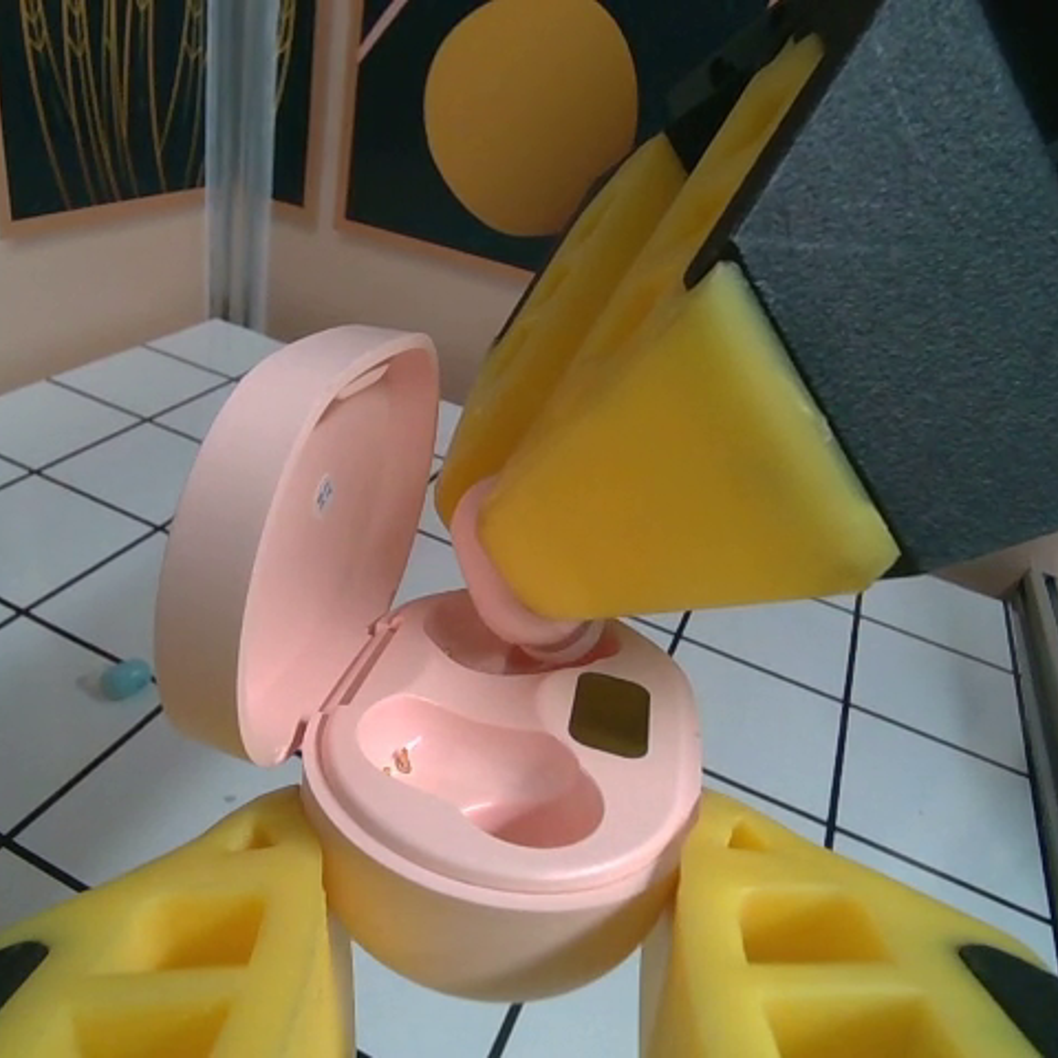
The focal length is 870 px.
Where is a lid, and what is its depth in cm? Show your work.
Position in the image: (338, 439)
Opposite edges: (221, 748), (361, 326)
Apparent size = sqrt((361 - 221)**2 + (748 - 326)**2) = 445 px
True size ~ 4.9 cm
Depth = focal length * true size / apparent size = 870 * 4.9 / 445 = 9.6 cm
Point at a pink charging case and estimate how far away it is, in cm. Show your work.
Position in the image: (501, 799)
Opposite edges: (216, 420), (625, 956)
Apparent size = sqrt((625 - 216)**2 + (956 - 420)**2) = 674 px
True size ~ 6.5 cm
Depth = focal length * true size / apparent size = 870 * 6.5 / 674 = 8.4 cm
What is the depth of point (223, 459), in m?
0.084
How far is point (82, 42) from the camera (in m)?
0.607
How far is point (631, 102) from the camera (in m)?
0.648
